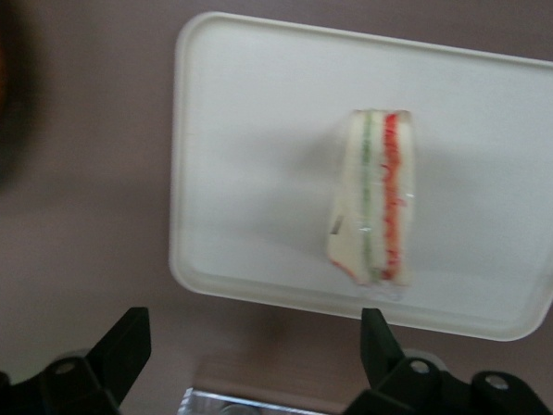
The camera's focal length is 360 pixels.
Current distance from fingertips to the tray at <254, 156>?
Roughly 0.191 m.
How far sideways, vertically and forward or back is the sandwich at <374, 197> from the tool tip?
To get to the sandwich at <374, 197>: 0.079 m right, 0.035 m up and 0.109 m forward.
